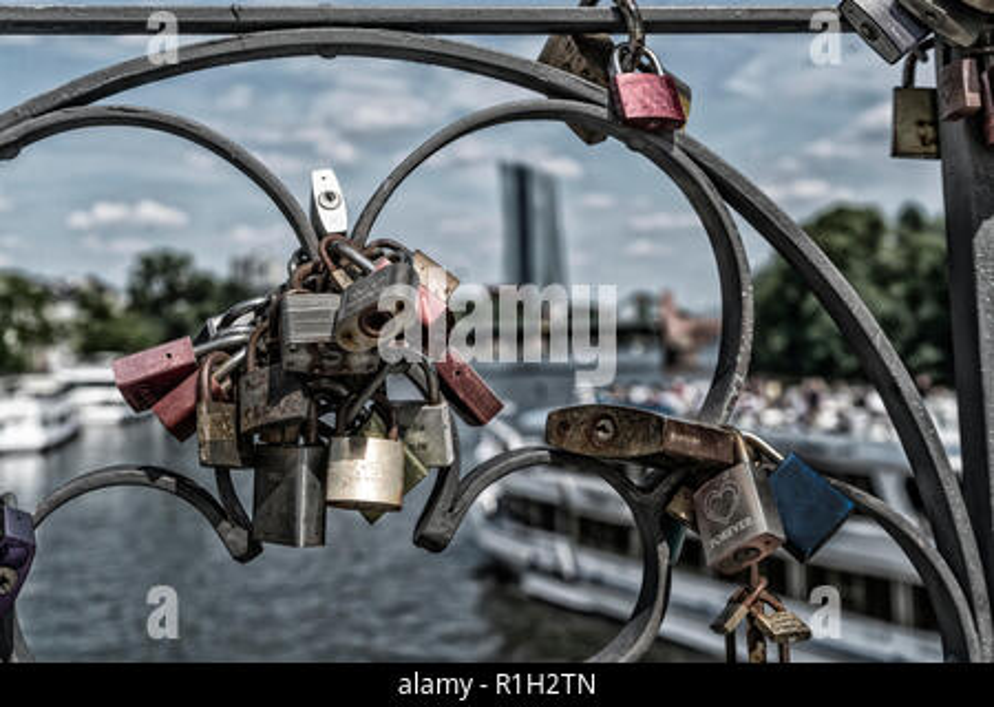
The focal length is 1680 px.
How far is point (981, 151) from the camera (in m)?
0.749
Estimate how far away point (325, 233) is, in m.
0.706
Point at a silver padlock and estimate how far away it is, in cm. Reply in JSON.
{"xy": [738, 515], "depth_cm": 71.4}
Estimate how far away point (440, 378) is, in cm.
71.9
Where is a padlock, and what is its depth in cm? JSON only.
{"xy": [639, 436], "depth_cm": 71.1}
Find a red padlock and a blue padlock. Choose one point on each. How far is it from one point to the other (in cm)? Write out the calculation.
Red padlock: pixel (646, 96), depth ≈ 72.1 cm
Blue padlock: pixel (807, 507), depth ≈ 72.4 cm
Difference in the image plane ≈ 19.0 cm
Depth difference = 72.4 − 72.1 = 0.3 cm
Straight-line distance = √(difference in the image plane² + depth difference²) = √(19.0² + 0.3²) = 19.0 cm
